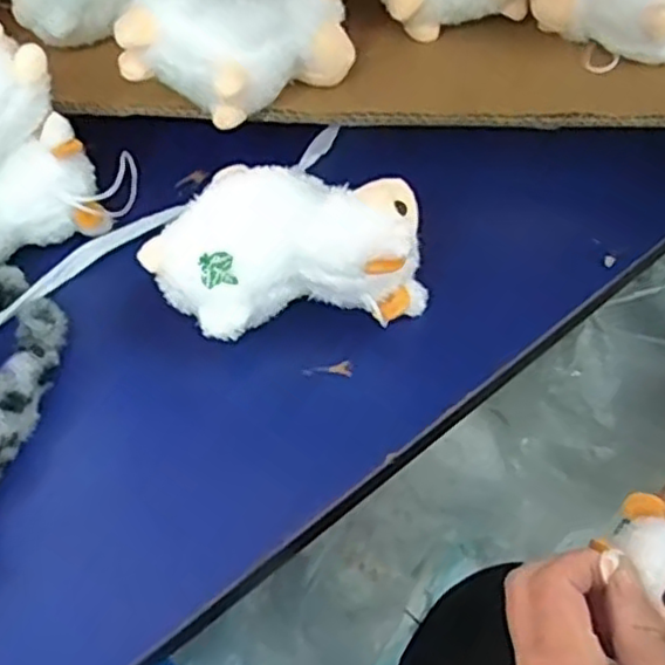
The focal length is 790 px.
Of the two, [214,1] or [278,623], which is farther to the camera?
[278,623]

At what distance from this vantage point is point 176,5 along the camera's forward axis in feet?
1.271

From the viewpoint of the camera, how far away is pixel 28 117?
0.383m

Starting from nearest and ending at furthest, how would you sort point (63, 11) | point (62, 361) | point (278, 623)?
point (62, 361) < point (63, 11) < point (278, 623)

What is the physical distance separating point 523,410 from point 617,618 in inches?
17.29

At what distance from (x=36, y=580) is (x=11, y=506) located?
0.035m

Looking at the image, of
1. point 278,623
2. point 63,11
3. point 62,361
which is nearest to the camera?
point 62,361

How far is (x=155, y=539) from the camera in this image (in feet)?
1.261

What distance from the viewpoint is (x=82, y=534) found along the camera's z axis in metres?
0.369

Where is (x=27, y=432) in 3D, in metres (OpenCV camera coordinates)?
(-0.141, 0.046, 0.366)

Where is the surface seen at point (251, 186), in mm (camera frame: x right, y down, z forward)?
(-38, -68, 360)

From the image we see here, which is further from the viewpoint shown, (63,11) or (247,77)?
(63,11)

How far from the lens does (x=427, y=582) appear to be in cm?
84.8

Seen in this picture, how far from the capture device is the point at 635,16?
0.410 meters

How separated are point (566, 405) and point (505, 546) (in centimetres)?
17.7

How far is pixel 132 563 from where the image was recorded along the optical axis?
1.226ft

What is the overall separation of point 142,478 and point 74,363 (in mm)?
66

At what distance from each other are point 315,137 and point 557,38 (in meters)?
0.157

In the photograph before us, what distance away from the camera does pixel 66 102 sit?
459mm

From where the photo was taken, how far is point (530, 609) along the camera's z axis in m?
0.331

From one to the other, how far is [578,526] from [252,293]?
561 mm

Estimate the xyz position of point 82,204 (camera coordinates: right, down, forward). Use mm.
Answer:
(-135, -70, 421)
